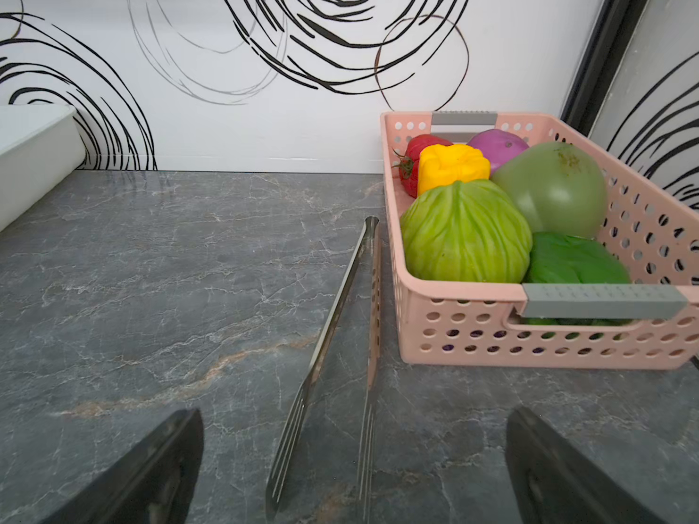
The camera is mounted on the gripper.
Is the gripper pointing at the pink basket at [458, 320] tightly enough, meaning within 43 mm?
nope
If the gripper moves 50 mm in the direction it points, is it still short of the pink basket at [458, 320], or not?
yep
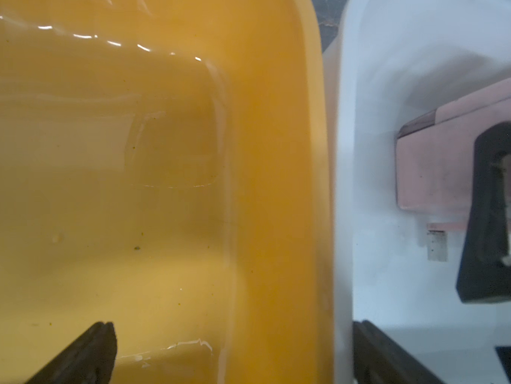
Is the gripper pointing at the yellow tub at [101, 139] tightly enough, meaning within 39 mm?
nope
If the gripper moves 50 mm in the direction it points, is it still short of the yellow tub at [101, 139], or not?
yep
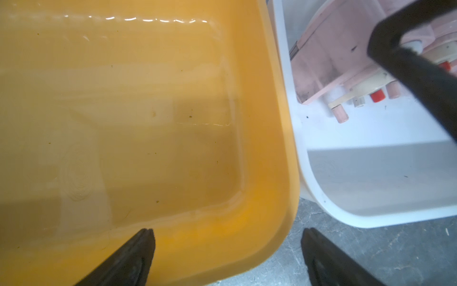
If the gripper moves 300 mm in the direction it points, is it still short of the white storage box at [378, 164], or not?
nope
